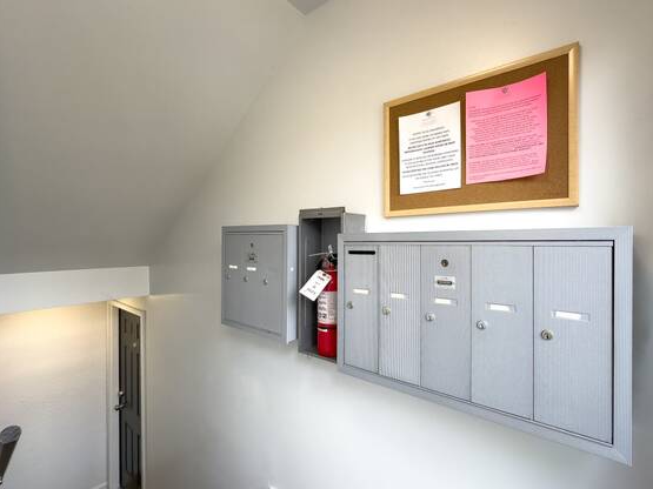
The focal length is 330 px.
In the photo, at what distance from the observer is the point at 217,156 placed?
1948 mm

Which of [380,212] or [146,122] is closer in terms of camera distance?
[380,212]

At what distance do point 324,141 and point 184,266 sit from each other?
1426 mm

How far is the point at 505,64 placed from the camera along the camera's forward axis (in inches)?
35.1

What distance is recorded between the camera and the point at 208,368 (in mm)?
2050

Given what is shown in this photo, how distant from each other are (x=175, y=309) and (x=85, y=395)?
1.84 m

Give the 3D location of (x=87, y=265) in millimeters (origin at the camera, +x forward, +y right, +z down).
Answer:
(2365, -1668, 145)

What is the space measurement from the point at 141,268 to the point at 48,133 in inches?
53.9

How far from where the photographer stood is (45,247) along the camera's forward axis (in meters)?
2.04

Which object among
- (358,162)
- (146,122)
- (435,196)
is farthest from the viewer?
(146,122)

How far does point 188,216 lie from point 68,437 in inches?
104

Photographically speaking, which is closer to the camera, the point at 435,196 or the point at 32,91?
the point at 435,196

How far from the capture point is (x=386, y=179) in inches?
45.1

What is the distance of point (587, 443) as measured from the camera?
2.12 ft

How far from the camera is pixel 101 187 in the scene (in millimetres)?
1827

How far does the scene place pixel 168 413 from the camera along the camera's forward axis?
2402mm

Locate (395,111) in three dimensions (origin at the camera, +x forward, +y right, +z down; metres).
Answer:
(1.12, 0.24, -0.47)

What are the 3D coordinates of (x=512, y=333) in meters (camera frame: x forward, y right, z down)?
(0.74, 0.44, 0.21)

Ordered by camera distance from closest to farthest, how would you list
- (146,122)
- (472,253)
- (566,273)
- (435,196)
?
(566,273) < (472,253) < (435,196) < (146,122)

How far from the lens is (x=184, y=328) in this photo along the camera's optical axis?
7.47 ft

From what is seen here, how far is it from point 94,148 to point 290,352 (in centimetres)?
136

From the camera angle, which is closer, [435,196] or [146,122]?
[435,196]

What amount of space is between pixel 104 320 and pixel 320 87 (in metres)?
3.30
